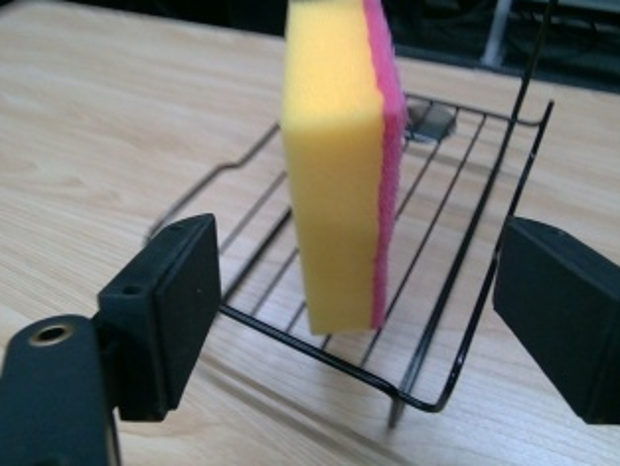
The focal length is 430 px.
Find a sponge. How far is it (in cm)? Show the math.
Position in the image: (342, 121)
Edges: (287, 162), (397, 162)
Size in pixels = 397 − 287 = 110 px
Physical size ≈ 2.8 cm
Distance from the camera = focal length × physical size ÷ size in pixels = 430 × 2.8 ÷ 110 = 10.9 cm
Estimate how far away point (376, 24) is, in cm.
12.4
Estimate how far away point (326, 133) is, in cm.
10.1
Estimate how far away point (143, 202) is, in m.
0.292
